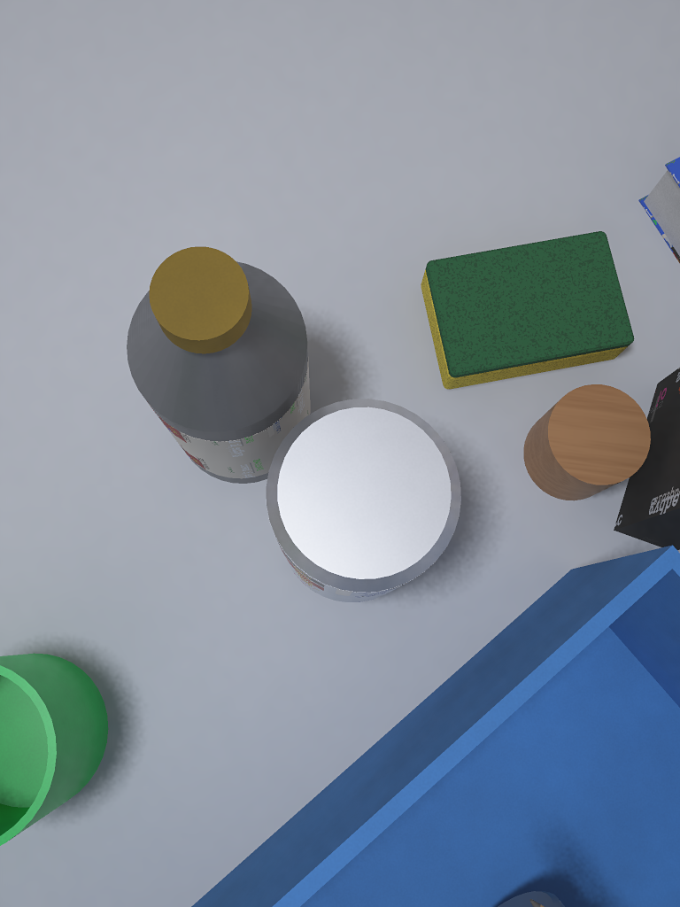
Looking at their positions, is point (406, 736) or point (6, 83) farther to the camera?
point (6, 83)

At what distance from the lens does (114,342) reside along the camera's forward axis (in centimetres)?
42.8

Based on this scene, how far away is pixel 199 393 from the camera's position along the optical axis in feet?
0.96

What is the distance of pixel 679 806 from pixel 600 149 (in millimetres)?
320

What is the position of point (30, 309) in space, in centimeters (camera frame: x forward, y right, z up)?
(43.0, -15.1, 7.0)

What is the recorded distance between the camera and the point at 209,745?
392mm

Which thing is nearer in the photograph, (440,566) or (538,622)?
(538,622)

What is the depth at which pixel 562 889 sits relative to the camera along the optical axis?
0.38m

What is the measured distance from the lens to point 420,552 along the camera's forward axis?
0.948 ft

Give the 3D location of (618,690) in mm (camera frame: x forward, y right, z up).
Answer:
(398, 126, -107)

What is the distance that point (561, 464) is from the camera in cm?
37.4

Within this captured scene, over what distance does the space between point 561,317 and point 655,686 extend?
0.17 meters

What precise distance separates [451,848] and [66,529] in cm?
22.4

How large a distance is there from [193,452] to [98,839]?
176mm

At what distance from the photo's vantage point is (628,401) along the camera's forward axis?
38.0cm

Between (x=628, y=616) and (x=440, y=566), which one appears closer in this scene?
(x=628, y=616)

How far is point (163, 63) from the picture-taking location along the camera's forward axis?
1.502ft
